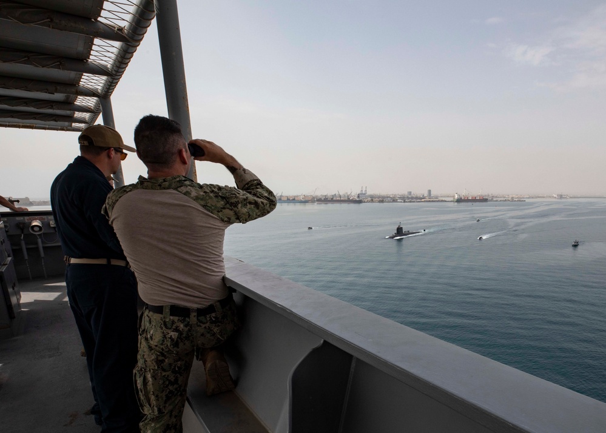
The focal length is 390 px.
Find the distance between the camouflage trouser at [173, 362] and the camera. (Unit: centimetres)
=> Approximately 167.4cm
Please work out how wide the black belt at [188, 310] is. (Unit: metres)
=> Approximately 0.036m
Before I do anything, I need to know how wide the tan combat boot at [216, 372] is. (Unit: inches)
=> Approximately 4.7in
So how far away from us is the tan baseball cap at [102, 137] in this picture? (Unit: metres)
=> Approximately 2.103m
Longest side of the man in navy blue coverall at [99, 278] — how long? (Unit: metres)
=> Approximately 1.597m
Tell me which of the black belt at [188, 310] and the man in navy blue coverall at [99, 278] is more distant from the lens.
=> The man in navy blue coverall
